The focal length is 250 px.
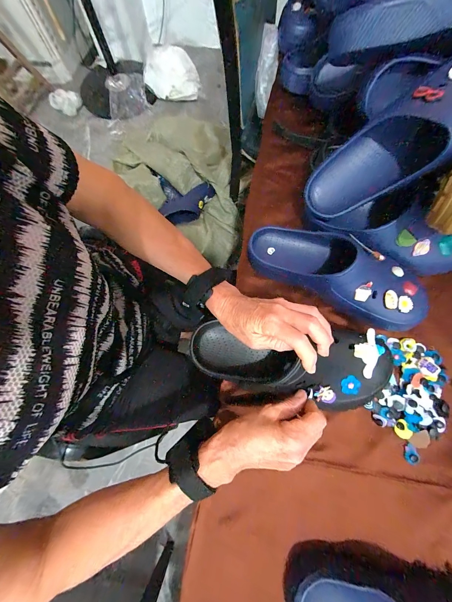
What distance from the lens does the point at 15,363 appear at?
18.3cm

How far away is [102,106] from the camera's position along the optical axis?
1.420 m

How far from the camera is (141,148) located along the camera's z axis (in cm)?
103.5

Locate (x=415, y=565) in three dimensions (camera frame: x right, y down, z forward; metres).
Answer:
(0.236, 0.329, 0.305)

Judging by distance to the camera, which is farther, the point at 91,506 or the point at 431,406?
the point at 431,406

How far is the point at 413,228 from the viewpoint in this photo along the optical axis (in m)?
0.356

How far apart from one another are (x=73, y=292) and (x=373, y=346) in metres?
0.362

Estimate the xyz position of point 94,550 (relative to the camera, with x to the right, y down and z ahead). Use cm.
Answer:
(-12.7, 24.0, 23.6)

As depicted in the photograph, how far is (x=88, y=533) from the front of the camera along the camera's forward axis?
0.241m

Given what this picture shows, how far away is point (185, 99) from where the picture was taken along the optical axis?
1360 mm

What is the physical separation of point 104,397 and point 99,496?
0.165m

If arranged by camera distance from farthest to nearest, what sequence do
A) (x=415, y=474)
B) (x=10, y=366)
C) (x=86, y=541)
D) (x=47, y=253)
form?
1. (x=415, y=474)
2. (x=86, y=541)
3. (x=47, y=253)
4. (x=10, y=366)

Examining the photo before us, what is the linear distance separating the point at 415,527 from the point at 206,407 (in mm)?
354

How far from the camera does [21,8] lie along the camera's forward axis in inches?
46.81

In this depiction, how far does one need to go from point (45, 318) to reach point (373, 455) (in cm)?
43.8

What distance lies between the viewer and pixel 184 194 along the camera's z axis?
1028 millimetres

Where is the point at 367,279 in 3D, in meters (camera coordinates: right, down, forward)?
(0.196, -0.030, 0.340)

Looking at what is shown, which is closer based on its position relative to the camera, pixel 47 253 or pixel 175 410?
pixel 47 253

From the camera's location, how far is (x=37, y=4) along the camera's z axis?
1.178 meters

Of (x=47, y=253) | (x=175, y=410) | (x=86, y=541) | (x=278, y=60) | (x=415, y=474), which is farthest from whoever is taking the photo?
(x=278, y=60)

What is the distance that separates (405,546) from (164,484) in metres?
0.324

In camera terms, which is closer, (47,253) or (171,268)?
(47,253)

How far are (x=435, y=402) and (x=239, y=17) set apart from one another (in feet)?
2.589
